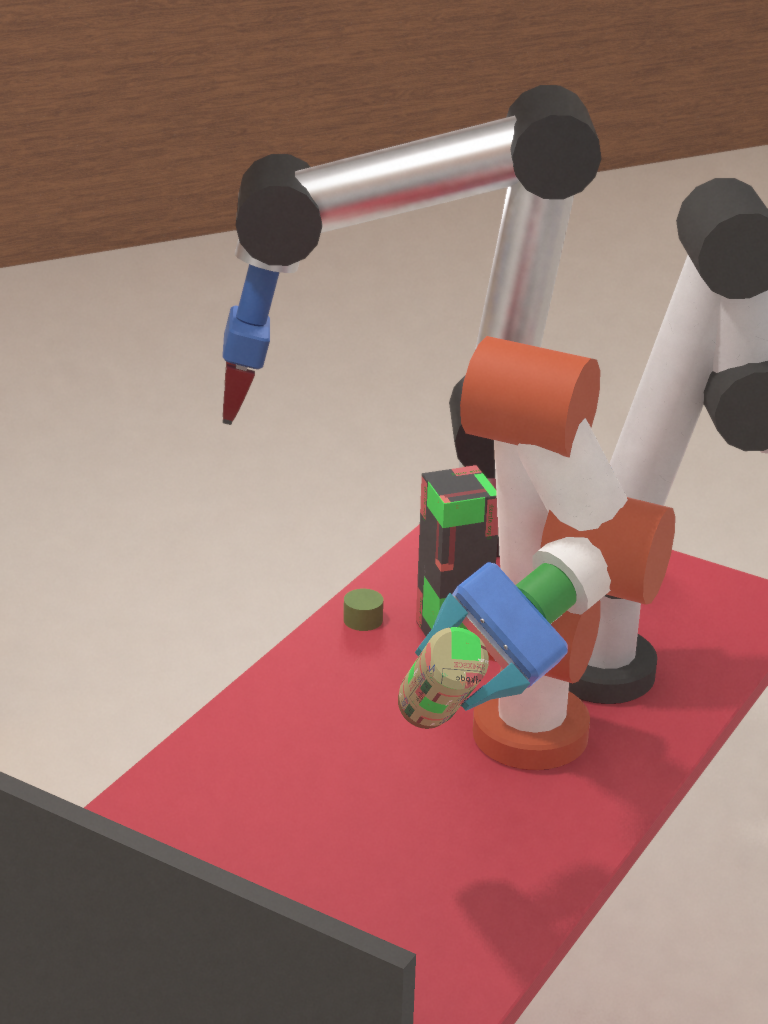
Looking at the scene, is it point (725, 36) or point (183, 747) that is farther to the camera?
point (725, 36)

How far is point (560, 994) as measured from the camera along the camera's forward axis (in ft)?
9.04

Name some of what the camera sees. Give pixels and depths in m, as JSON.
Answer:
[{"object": "box", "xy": [453, 535], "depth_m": 2.239}, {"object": "jar", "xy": [442, 677], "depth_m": 1.753}]

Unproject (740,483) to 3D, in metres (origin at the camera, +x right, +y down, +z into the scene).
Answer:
(0.769, -0.061, 4.089)

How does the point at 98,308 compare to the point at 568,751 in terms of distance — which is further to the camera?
the point at 98,308

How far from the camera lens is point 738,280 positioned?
6.508 feet

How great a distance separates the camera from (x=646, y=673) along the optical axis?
7.345ft

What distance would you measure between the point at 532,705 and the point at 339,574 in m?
1.64

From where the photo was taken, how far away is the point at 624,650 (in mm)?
2235

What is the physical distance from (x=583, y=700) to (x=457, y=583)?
0.20 metres

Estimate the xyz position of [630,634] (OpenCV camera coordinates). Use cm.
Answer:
(28.9, 14.4, 222.7)

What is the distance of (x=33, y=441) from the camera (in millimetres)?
4177

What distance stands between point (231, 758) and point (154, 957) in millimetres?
472

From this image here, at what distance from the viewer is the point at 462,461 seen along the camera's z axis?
2.46 metres

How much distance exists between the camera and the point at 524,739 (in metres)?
2.12

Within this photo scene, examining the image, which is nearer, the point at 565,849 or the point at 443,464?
the point at 565,849

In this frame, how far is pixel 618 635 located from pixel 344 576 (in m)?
1.55

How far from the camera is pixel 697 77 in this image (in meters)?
5.75
